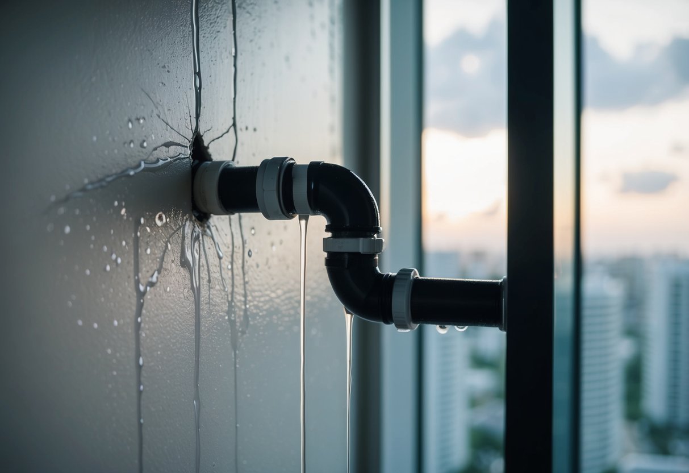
### what depth is the hole in wall at
a. 65.2 cm b. 42.9 cm c. 99.2 cm
a. 65.2 cm

### What's the camera depth reading for the pipe elbow near (x=342, y=200)?
a. 31.4 cm b. 135.0 cm c. 65.1 cm
c. 65.1 cm

### Quick one: point (x=37, y=23) nearer the lens than the grey pipe coupling near (x=272, y=188)?
a. Yes b. No
a. Yes

### I want to know how far the black pipe near (x=359, y=265) is from the camera.
a. 104.3 cm b. 67.0 cm
b. 67.0 cm

### How far does the grey plastic nut near (x=353, y=245) lie from the point of view of this shot?
a. 39.0 cm b. 66.3 cm
b. 66.3 cm

### need distance the pipe elbow near (x=342, y=200) to the hole in wall near (x=196, y=162)
a. 6.1 cm b. 12.8 cm
b. 12.8 cm

### Let me know the depth of point (x=129, y=352).
a. 37.5 cm b. 56.3 cm
b. 56.3 cm

### How far off is the grey plastic nut near (x=353, y=245) from the grey pipe coupling near (x=272, y=188)?
a. 4.3 cm b. 2.1 cm c. 1.0 cm d. 8.6 cm
d. 8.6 cm

